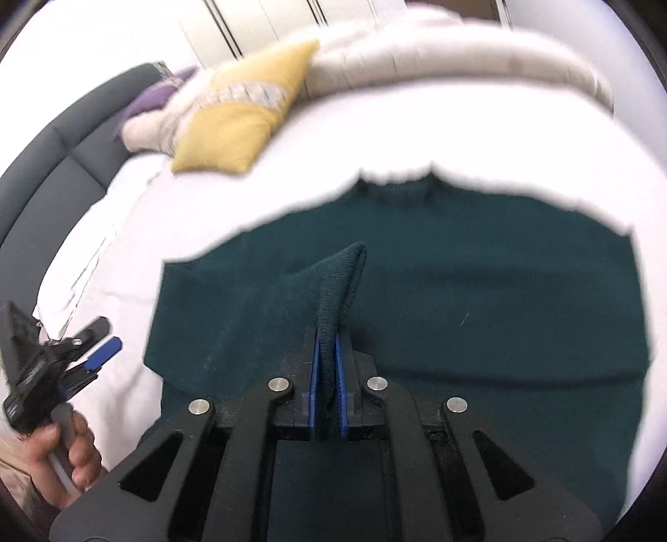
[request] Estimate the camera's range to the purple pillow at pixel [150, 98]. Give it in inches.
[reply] 28.6 inches
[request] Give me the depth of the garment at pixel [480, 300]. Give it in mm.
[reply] 157 millimeters
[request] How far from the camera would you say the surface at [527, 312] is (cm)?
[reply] 13.6 centimeters
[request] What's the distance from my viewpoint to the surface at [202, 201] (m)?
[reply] 0.403 meters
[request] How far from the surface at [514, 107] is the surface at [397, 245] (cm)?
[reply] 34.9 centimeters
